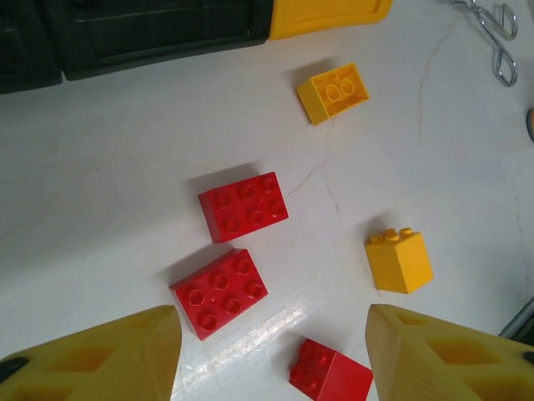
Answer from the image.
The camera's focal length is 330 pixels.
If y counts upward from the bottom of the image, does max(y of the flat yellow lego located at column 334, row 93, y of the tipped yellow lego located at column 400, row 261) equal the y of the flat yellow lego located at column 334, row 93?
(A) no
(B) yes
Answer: B
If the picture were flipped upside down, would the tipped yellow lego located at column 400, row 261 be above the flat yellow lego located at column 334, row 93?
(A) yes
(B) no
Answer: A
